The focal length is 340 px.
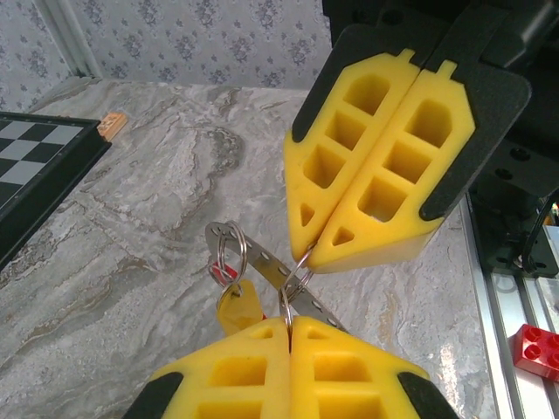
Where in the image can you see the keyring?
(284, 301)

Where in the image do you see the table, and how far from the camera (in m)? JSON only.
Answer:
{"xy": [158, 175], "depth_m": 0.471}

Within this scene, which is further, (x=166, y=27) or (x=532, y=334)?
(x=166, y=27)

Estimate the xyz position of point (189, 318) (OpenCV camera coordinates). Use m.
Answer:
(-0.090, 0.104, 0.328)

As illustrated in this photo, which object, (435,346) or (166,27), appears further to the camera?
(166,27)

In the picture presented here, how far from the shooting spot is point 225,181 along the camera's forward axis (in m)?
0.46

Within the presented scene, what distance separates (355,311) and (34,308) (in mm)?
320

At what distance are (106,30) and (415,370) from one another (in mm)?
835

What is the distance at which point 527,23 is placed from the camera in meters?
0.08

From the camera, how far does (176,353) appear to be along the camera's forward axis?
30.5 centimetres

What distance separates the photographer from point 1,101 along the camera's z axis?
59.7cm

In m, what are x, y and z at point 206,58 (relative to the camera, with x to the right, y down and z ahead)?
(-0.157, -0.307, 0.691)

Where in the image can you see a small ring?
(229, 249)

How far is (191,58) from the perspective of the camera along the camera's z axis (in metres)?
0.70

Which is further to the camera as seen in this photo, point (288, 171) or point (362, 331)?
point (362, 331)

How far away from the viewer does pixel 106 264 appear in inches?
14.72

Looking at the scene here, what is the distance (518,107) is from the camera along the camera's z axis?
0.08 meters

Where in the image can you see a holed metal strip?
(263, 257)

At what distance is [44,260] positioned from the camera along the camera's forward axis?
381mm

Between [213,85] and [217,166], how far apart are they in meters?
0.23

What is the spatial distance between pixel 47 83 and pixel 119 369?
0.64m
